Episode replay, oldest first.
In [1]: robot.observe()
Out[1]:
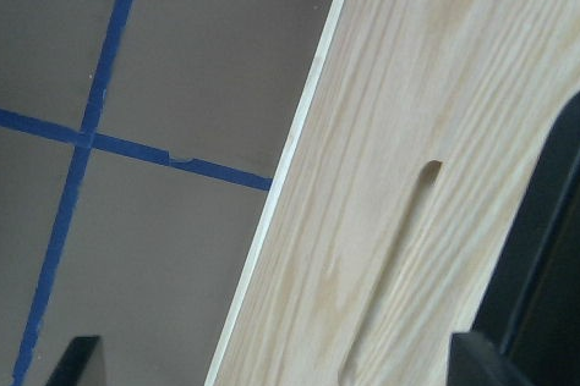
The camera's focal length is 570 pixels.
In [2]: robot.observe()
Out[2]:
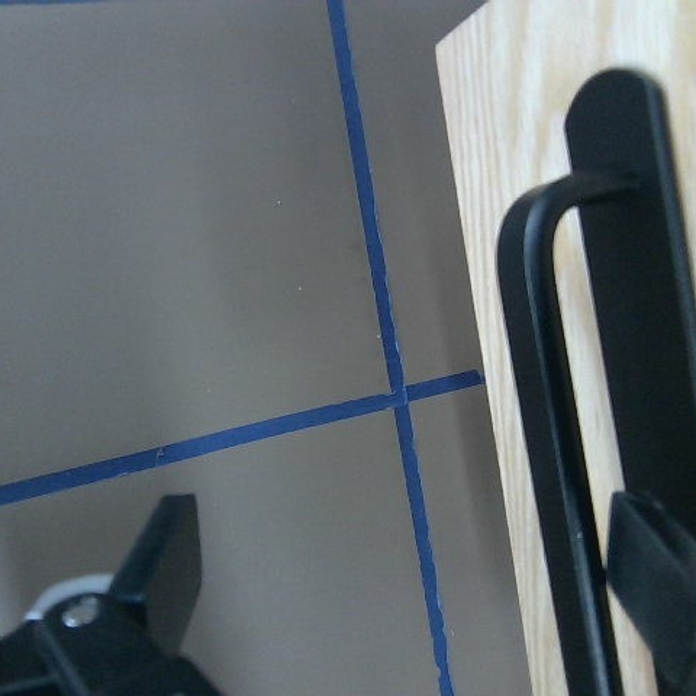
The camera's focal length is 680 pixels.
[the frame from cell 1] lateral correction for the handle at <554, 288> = Right
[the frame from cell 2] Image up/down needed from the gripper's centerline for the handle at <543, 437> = Up
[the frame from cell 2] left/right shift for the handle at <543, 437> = Right by 3.0 centimeters
